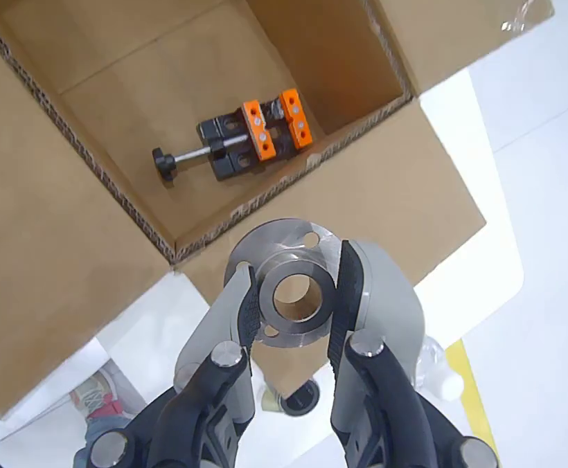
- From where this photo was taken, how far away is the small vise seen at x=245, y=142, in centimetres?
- That's 36.6 centimetres.
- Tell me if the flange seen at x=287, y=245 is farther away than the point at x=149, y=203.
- No.
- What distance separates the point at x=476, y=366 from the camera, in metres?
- I'd say 1.347 metres.
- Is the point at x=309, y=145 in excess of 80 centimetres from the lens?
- No.
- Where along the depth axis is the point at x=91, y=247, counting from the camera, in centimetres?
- Around 19.6 centimetres.
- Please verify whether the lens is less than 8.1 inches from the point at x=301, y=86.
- No.
